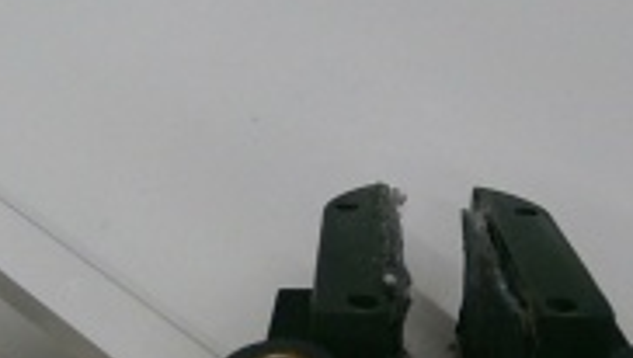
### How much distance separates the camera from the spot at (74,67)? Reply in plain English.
The spot at (74,67) has a depth from the camera of 15.5 centimetres.

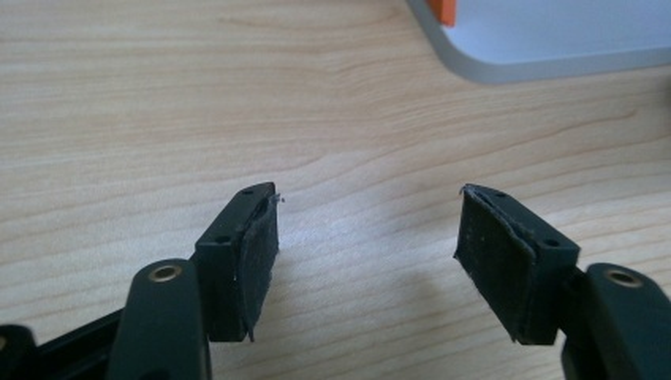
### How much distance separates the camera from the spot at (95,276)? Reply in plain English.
The spot at (95,276) has a depth from the camera of 10.9 centimetres.

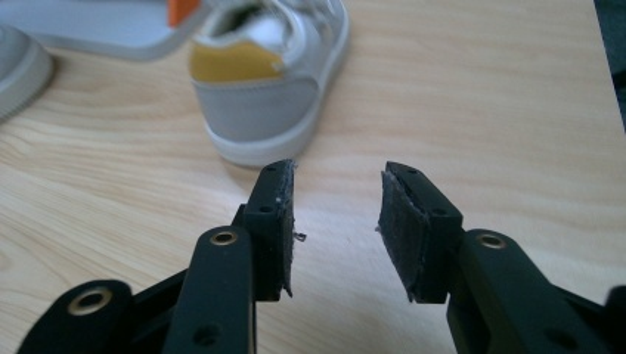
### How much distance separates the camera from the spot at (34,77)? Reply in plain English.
The spot at (34,77) has a depth from the camera of 23.1 centimetres.

